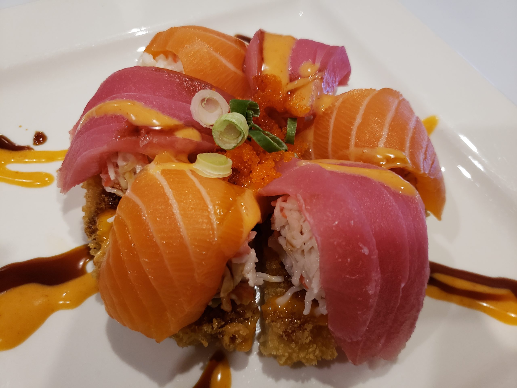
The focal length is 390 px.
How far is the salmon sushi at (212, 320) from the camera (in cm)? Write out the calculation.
Edge pixels: (83, 220), (253, 339)
Physical size ~ 8.6 cm
Apparent size = sqrt((253 - 83)**2 + (339 - 220)**2) = 208 px
Depth = focal length * physical size / apparent size = 390 * 8.6 / 208 = 16.1 cm
